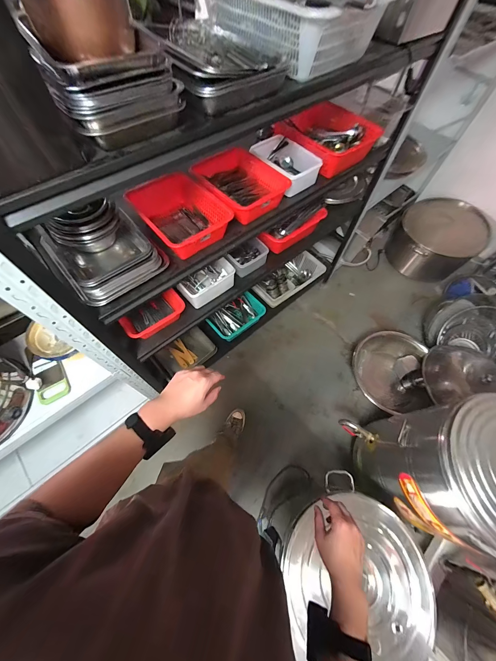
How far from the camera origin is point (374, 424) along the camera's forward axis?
4.480 feet

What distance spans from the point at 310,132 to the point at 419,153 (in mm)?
839

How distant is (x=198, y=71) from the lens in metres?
0.48

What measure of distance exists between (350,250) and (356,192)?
20.44 inches

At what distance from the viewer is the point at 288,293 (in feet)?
5.31

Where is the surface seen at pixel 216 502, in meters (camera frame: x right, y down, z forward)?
(-0.064, 0.351, 0.512)

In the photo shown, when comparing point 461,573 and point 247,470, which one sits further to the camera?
point 247,470

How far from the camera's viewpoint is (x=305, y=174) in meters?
0.91

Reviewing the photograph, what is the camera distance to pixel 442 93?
5.698 feet

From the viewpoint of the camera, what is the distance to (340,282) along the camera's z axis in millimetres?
2011

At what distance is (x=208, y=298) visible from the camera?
3.441ft

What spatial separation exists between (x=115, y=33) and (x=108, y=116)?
135 mm

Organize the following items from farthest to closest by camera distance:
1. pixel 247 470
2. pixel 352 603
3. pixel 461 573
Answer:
pixel 247 470
pixel 461 573
pixel 352 603

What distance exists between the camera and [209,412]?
1.52m

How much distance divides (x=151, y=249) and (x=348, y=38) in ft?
2.28

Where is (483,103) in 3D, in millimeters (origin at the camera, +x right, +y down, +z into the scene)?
(1567, -1513, 1651)

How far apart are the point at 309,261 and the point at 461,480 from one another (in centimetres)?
136.4

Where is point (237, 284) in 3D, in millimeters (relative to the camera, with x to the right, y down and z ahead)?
(-48, -206, 1119)

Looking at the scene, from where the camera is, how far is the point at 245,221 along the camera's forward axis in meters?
0.83

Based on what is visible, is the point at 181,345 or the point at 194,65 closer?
the point at 194,65

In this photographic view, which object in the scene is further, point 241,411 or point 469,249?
point 469,249

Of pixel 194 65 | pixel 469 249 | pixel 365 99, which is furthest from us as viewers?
pixel 469 249

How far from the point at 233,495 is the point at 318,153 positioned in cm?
166.1
